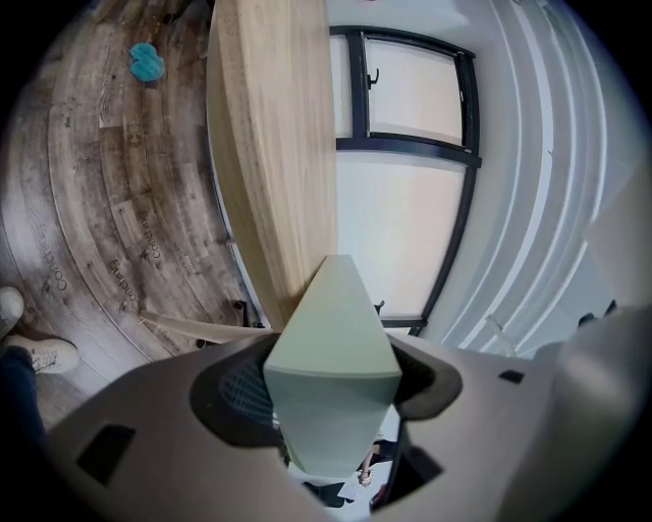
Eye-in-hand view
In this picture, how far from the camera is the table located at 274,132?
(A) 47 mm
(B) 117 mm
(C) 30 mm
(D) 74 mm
(D)

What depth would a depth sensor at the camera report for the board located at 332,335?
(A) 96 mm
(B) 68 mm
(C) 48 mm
(A)

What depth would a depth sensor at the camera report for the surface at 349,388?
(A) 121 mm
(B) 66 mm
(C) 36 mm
(B)

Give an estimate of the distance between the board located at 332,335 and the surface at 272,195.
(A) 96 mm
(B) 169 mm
(A)

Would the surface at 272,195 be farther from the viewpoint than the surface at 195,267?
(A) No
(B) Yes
(A)

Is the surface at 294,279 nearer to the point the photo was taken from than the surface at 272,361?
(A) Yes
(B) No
(B)

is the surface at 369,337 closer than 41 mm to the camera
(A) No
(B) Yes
(A)

